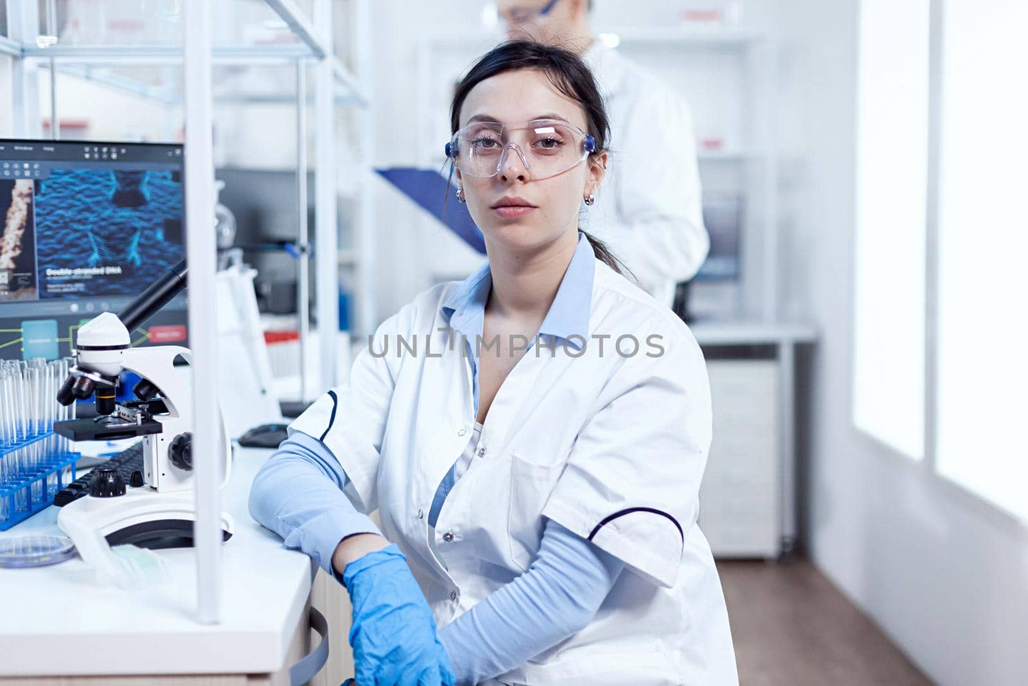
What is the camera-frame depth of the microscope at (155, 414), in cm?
100.1
